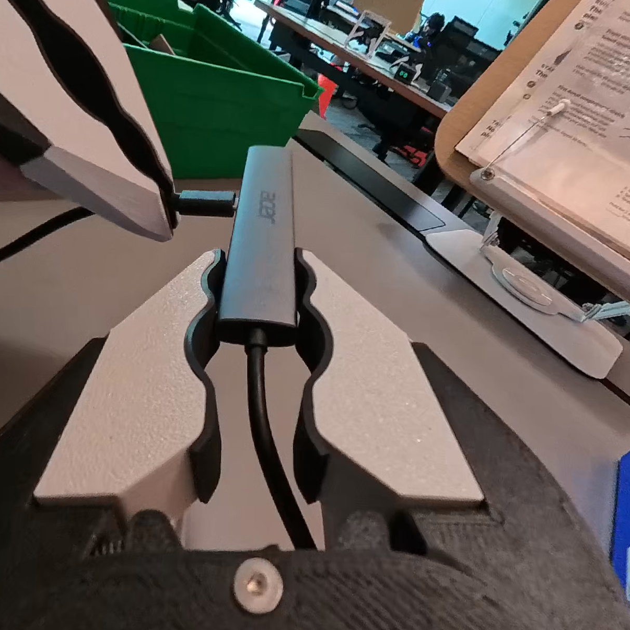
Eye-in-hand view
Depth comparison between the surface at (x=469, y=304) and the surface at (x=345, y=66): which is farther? The surface at (x=345, y=66).
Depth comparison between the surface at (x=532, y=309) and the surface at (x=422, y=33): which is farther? The surface at (x=422, y=33).
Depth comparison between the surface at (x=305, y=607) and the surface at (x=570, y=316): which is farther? The surface at (x=570, y=316).
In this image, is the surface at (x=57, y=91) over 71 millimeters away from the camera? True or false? True.
